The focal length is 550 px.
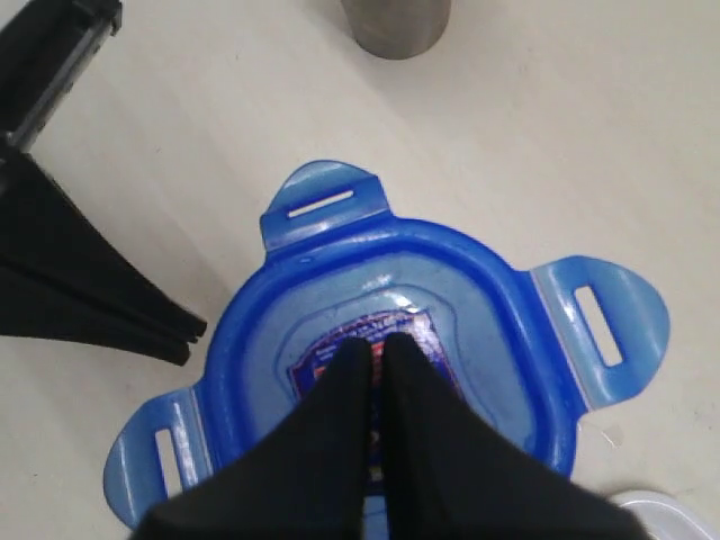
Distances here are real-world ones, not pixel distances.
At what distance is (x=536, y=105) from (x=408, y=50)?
78 mm

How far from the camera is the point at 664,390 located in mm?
274

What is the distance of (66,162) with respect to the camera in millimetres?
336

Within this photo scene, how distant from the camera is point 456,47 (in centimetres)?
32.3

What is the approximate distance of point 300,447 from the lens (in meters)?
0.073

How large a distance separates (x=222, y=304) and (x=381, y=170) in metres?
0.116

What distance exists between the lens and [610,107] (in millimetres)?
305

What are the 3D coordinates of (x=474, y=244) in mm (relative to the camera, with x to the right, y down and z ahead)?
(61, -1, 296)

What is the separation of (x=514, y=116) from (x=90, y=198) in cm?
25.0

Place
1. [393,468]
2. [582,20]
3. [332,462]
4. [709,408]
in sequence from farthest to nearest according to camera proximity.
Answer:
[582,20] → [709,408] → [393,468] → [332,462]

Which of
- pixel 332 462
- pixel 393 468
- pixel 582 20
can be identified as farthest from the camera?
pixel 582 20

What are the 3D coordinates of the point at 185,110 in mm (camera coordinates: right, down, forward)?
(-105, -82, 334)

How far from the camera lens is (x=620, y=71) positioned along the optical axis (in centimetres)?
30.9

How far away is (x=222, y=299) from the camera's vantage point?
1.006ft

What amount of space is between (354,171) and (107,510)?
8.77 inches

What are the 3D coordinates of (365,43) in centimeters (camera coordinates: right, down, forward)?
(0.3, -11.7, 32.0)

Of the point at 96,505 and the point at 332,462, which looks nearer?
the point at 332,462

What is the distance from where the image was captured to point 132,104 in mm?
339

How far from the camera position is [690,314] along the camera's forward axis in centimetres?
27.9

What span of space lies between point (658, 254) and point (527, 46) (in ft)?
0.444

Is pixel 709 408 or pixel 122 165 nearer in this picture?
pixel 709 408

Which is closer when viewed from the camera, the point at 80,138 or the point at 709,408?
the point at 709,408

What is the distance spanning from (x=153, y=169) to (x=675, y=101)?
0.967ft
